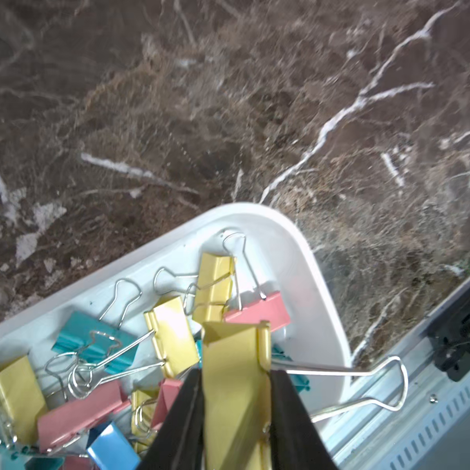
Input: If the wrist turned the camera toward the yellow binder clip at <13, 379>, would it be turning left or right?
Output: left
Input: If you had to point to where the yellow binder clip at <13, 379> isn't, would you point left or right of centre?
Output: right
